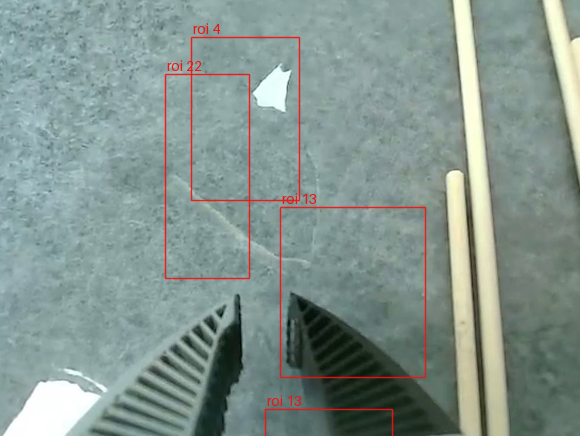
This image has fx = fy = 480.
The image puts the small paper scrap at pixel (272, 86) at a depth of 18 cm.
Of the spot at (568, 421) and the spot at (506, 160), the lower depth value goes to the spot at (568, 421).
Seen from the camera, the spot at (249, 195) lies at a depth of 17 cm.
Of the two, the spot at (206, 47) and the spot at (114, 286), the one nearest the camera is the spot at (114, 286).
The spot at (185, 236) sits 16 cm from the camera.
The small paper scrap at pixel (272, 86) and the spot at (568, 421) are 15 cm apart.
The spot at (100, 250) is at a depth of 16 cm.
